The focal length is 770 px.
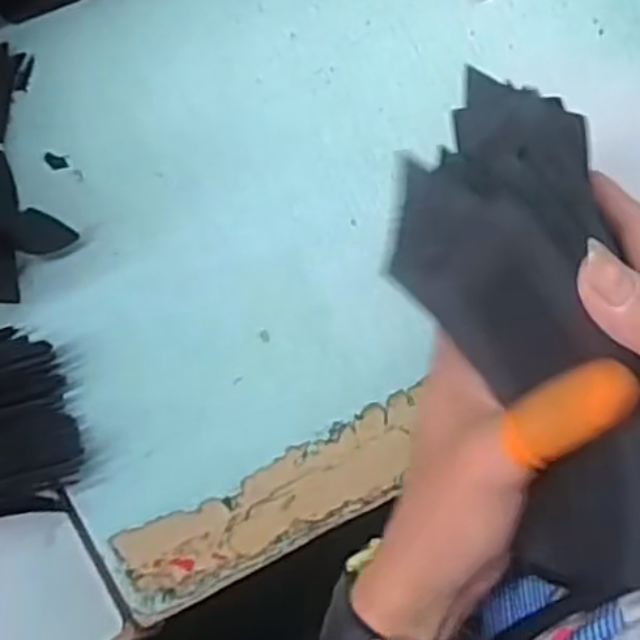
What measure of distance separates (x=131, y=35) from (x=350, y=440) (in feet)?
0.927

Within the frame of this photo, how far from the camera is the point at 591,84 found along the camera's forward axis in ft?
1.393

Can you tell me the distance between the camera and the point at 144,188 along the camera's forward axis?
0.495 metres

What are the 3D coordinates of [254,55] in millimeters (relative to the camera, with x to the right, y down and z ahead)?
(-41, -161, 463)

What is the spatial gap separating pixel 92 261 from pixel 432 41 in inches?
9.75

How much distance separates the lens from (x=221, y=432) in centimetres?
52.0

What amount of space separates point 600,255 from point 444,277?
0.246ft

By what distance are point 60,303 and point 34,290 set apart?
0.70 inches

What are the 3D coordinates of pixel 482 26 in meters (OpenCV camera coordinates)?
(0.095, -0.174, 0.431)

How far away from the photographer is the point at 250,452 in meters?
0.522

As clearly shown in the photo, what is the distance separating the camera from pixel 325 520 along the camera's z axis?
1.716 ft

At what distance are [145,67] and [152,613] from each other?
1.111 feet

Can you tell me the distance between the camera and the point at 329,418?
1.660 ft

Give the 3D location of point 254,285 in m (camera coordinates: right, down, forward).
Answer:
(-0.038, -0.024, 0.494)

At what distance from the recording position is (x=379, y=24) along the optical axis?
44.3 cm

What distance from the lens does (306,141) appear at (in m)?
0.467

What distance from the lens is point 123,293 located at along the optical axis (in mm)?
507

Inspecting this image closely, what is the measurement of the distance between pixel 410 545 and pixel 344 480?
0.205 meters
